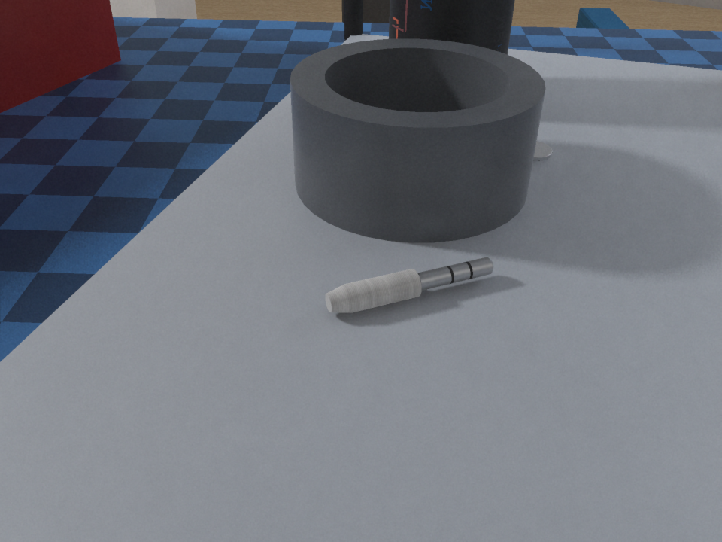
Prompt: what depth is pixel x=429, y=254 at
Report lengths in mm.
Response: 260 mm.

Prompt: Find the distance between pixel x=35, y=35 and the camera. Report lengths in mm.
Response: 413 mm.

Prompt: camera-to-plug at x=401, y=285 minus camera-to-pixel x=500, y=501, in mm?
Response: 59 mm.

Prompt: I want the one farther from the camera, pixel x=508, y=184 or pixel x=69, y=336.
Response: Pixel x=508, y=184.

Prompt: is the camera less than 700 mm away from pixel x=497, y=22
Response: Yes.

Prompt: How far is pixel x=448, y=207 from where the picture was taken, in mm?
Response: 259 mm.

Prompt: Based on this photo, what's the distance between the plug at x=401, y=285 and pixel x=69, y=336, in mm?
Response: 109 mm.

